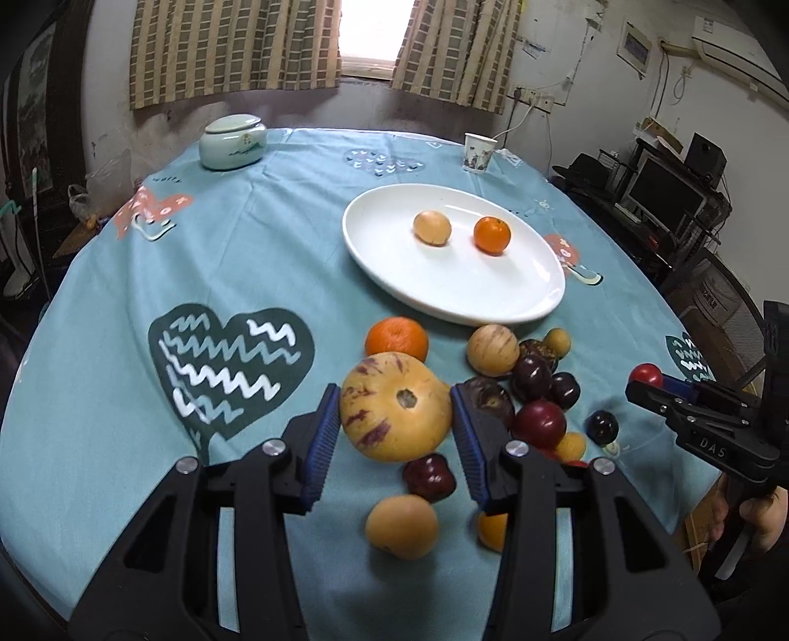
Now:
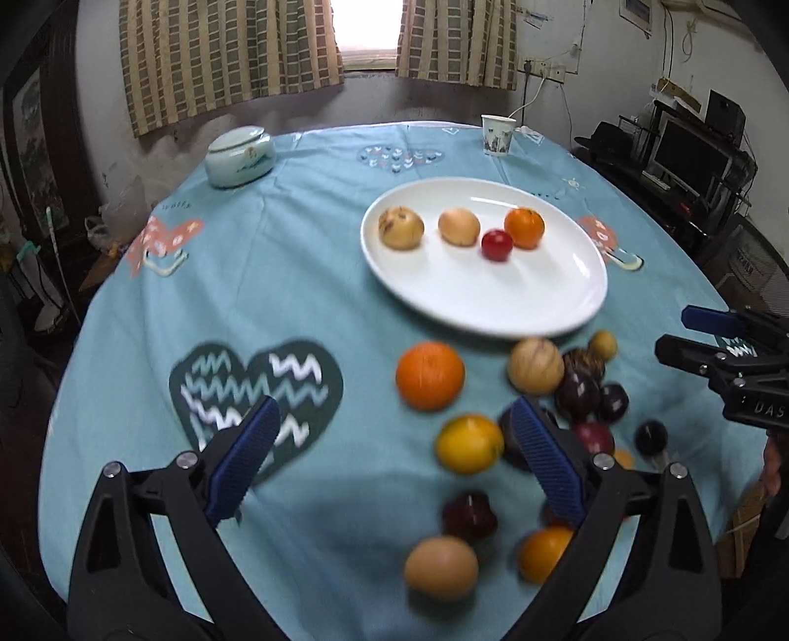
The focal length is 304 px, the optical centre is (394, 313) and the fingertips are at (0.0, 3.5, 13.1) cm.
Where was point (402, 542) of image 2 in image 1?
[364, 499]
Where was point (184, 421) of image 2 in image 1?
[160, 372]
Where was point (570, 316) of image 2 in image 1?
[528, 310]
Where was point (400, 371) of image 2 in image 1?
[369, 339]
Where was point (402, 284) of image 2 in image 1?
[377, 267]
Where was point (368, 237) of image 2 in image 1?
[349, 225]
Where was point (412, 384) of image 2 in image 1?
[380, 350]
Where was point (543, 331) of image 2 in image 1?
[501, 319]
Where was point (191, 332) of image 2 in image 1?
[173, 292]
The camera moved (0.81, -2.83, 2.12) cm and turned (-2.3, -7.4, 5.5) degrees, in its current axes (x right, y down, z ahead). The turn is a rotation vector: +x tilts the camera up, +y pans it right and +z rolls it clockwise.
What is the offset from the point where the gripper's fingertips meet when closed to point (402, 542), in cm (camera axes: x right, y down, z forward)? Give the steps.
Same point in image 1: (364, 499)
Lens distortion: too large to triangulate
Depth ≈ 13.8 cm
Right of the camera ≈ 0.5 cm
Down from the camera ≈ 13.2 cm
From the fingertips = (right, down, depth) − fingertips = (0.5, 13.2, 13.8) − (0.0, 3.5, 13.1) = (0.5, 9.7, 0.7) cm
Between the fingers? no
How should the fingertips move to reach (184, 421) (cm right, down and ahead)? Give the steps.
Same point in image 1: (160, 372)
Lens distortion: too large to triangulate
Depth ≈ 16.4 cm
Right of the camera ≈ -14.6 cm
Down from the camera ≈ 7.6 cm
From the fingertips = (right, down, depth) − fingertips = (-14.6, 7.6, 16.4) − (0.0, 3.5, 13.1) = (-14.6, 4.1, 3.3) cm
Between the fingers? no
